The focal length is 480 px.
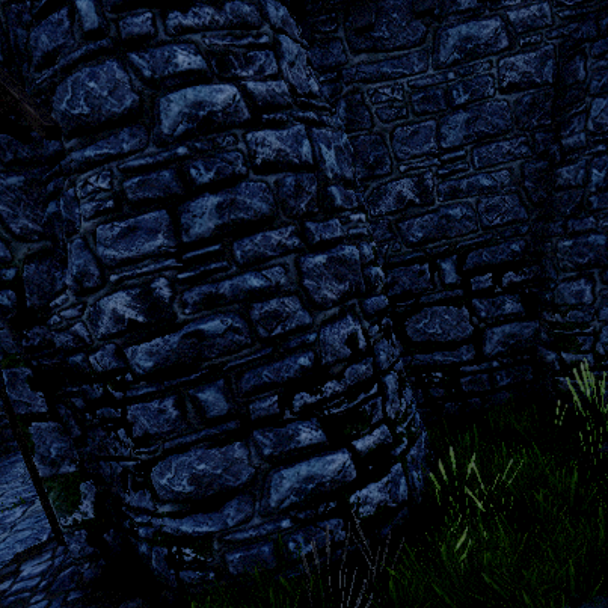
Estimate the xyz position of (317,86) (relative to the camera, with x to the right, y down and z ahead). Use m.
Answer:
(0.20, -2.59, 6.28)

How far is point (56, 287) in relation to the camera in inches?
239

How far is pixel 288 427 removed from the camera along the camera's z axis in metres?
5.46

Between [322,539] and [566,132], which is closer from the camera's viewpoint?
[322,539]

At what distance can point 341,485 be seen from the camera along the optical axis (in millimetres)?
5393

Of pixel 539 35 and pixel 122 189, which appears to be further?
pixel 539 35

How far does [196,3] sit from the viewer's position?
560 centimetres

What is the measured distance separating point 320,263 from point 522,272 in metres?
4.75

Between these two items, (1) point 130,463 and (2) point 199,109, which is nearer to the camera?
(2) point 199,109

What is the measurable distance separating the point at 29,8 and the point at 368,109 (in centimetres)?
481

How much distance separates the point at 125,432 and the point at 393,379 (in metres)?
3.30

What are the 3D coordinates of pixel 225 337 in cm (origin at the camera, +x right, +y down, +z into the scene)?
(-83, 39, 535)

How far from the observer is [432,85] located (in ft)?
27.5

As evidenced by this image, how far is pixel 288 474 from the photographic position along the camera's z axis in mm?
5353

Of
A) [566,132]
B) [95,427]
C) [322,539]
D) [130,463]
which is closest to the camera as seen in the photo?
[322,539]

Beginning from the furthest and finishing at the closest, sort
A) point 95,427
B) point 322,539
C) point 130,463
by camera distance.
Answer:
point 95,427 > point 130,463 > point 322,539

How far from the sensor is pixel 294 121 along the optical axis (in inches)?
228

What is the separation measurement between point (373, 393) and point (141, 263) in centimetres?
299

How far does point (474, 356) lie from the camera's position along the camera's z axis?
28.7ft

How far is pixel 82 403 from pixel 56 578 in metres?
2.36

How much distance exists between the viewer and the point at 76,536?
611cm

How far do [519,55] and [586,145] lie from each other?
1880 mm

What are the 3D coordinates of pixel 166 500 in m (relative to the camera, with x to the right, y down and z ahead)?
(-1.57, 2.28, 5.51)
